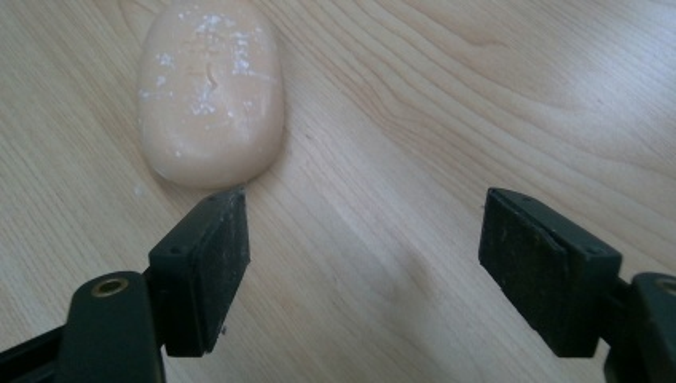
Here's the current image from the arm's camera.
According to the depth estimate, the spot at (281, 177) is 14.7 centimetres from the camera.
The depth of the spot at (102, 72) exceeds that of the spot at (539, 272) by 8.9 centimetres.
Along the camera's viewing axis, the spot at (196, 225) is 7.4 centimetres out.
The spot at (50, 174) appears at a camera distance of 14.4 centimetres.
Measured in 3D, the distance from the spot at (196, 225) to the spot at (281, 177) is 7.4 centimetres.
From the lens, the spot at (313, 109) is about 15.9 centimetres away.
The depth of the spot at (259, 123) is 12.9 centimetres.
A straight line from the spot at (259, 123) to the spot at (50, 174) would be 9.4 centimetres long.
